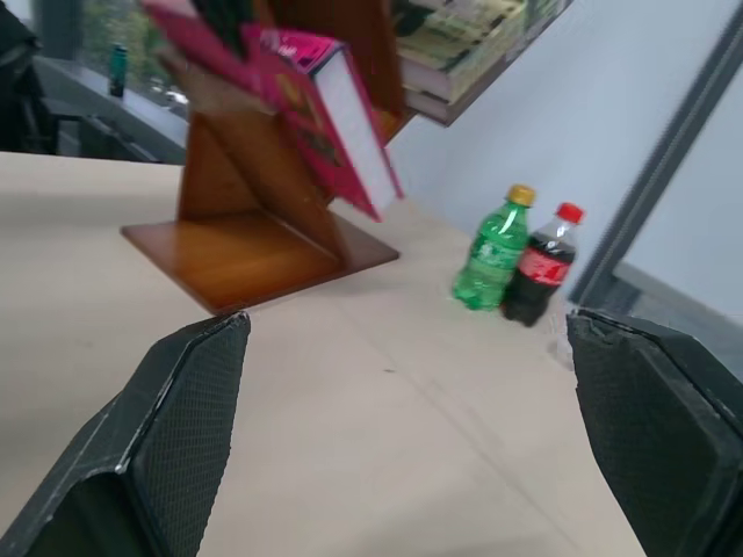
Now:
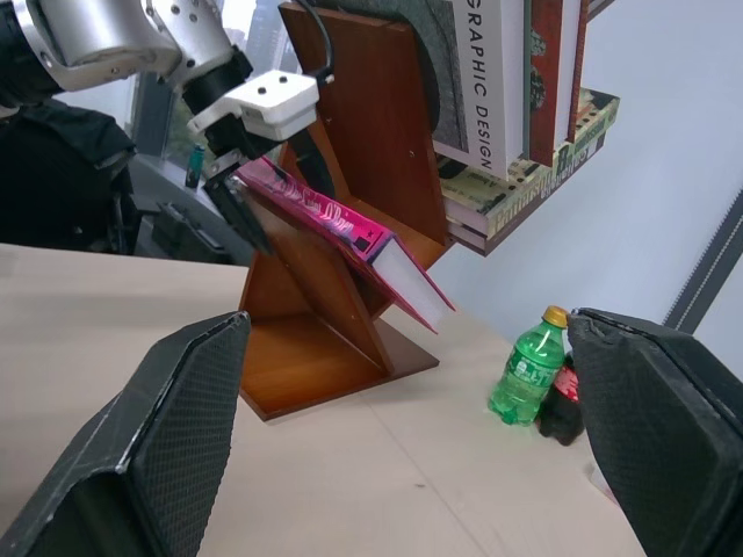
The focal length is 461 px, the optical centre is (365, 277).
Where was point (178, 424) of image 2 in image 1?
on the gripper
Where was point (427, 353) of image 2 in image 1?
[386, 246]
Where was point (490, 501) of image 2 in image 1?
[458, 381]
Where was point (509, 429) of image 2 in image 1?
[473, 315]
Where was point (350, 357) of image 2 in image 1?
[305, 252]
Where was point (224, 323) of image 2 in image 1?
on the gripper
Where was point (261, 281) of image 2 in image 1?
[200, 172]
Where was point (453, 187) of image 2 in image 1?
[410, 45]
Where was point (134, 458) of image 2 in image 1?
on the gripper
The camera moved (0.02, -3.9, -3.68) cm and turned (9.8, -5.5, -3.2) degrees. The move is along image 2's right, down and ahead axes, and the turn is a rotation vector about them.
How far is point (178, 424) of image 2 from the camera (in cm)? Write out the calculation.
Match in image 1: it moves with the camera, so can't triangulate
Depth ≈ 6.8 cm
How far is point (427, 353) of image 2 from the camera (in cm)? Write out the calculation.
Match in image 1: (386, 246)
Lens distortion: small
Corrected for the turn = (386, 246) rotated by (-9.8, 5.5, 3.2) degrees = (430, 328)
Disparity in y = 328 − 353 = -25 px
Pixels from centre = 328 − 277 = 51 px
Depth = (focal length × move down − pixels from centre × move ahead) / disparity = (461 × (-3.9) − 51 × (-3.68)) / (-25) = (-1797.9 − (-187.68)) / (-25) = -1610.22 / (-25) = 64.4 cm
